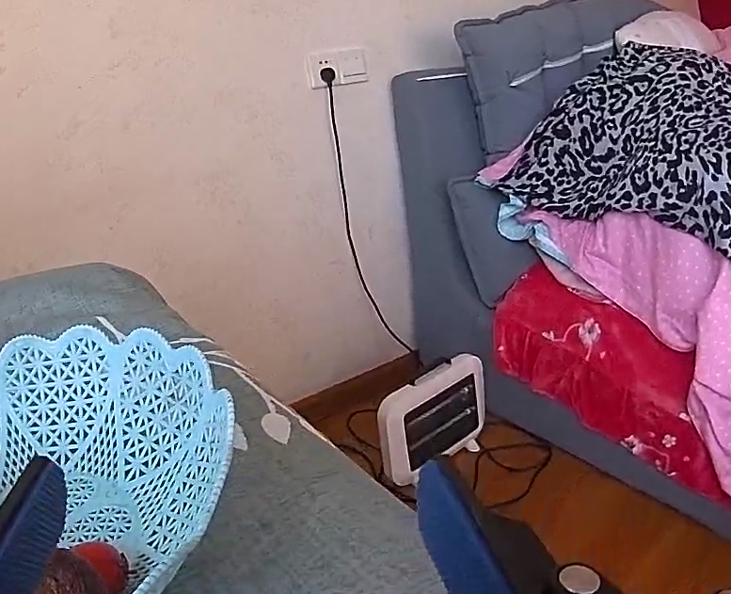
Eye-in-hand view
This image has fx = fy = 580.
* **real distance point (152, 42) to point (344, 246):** 27.7 in
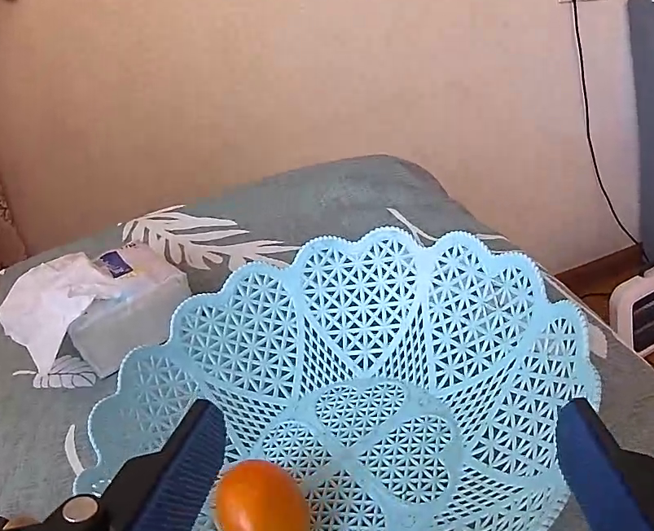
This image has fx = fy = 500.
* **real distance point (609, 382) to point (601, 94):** 50.9 in
